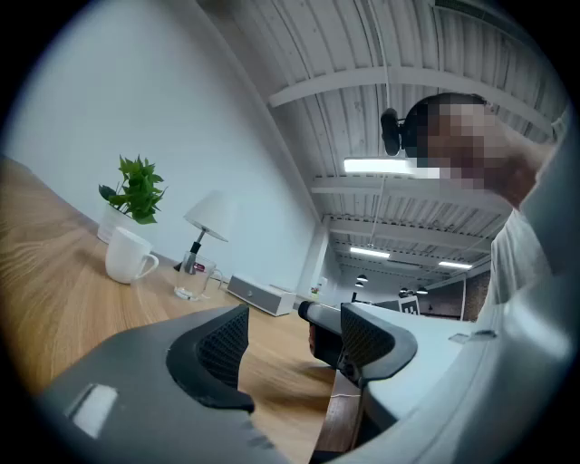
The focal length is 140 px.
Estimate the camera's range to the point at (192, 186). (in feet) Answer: 3.2 feet.
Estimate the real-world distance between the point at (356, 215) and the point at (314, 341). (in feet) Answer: 11.2 feet.
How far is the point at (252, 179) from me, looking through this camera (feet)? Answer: 4.9 feet.
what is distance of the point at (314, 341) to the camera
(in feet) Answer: 0.6 feet.
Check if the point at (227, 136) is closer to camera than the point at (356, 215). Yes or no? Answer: Yes.
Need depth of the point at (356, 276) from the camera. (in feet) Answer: 13.7 feet.
